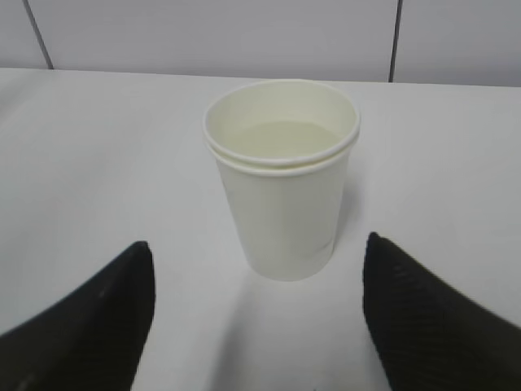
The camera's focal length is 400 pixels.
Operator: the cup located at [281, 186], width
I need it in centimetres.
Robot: 6.0 centimetres
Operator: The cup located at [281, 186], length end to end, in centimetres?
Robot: 10.3 centimetres
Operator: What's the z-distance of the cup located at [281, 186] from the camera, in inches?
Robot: 6.4 inches
